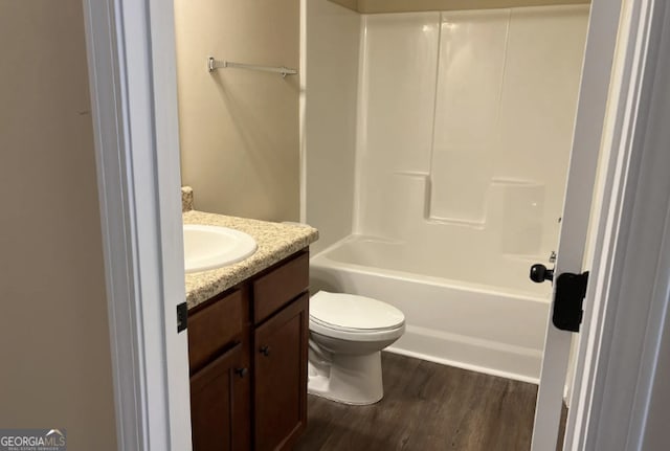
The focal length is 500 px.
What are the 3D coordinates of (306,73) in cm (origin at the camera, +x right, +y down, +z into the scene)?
(-15, -80, 263)

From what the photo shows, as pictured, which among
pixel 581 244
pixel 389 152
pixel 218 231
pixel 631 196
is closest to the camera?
pixel 631 196

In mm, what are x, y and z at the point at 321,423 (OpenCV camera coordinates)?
(-56, 851, 2150)

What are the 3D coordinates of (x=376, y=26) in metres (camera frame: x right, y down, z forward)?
(0.27, -1.31, 3.28)

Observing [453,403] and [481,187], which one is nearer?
[453,403]

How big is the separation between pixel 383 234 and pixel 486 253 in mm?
714

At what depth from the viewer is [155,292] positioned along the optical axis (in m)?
0.84

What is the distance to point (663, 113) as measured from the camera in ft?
1.79

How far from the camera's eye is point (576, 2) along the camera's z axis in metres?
2.78

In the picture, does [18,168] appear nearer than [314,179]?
Yes

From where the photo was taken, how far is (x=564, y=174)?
3.00 m

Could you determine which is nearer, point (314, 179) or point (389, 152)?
point (314, 179)

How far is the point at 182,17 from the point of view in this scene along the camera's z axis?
6.17ft

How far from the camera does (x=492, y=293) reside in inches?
99.3

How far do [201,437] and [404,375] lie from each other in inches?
58.2

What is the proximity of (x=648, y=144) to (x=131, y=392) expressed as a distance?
0.85m

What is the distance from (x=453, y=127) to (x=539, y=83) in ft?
1.84

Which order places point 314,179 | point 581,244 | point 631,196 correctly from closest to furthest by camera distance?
1. point 631,196
2. point 581,244
3. point 314,179

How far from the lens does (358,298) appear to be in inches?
95.7

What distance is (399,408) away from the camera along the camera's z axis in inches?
88.9

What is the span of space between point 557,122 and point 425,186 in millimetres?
885

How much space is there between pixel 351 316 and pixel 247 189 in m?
0.75

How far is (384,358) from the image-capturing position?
2.72m
